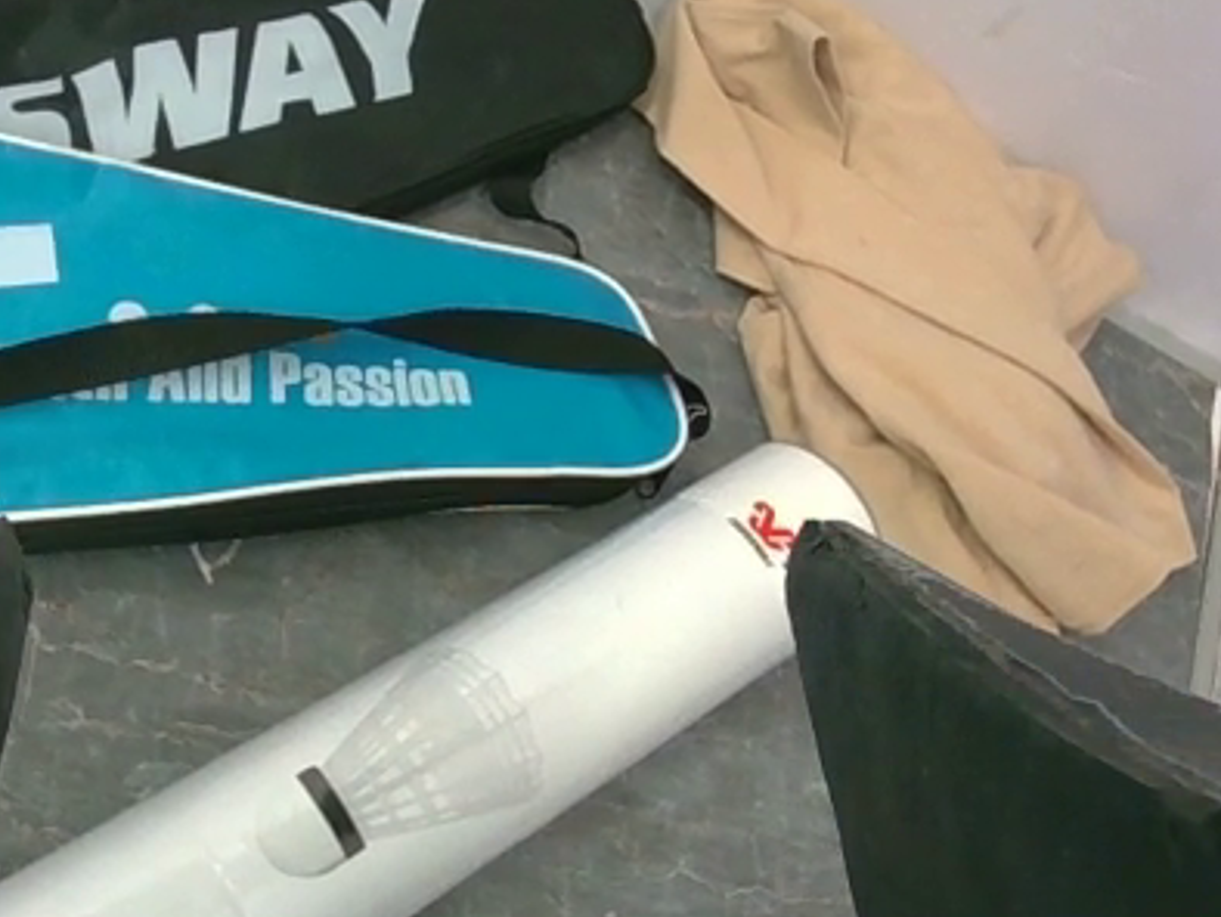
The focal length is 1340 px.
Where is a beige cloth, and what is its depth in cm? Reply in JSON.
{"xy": [897, 271], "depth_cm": 53.9}
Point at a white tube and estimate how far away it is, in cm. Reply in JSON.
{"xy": [413, 797], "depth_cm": 36.1}
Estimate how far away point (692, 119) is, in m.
0.565
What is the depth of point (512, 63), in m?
0.555
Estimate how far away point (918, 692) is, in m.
0.112
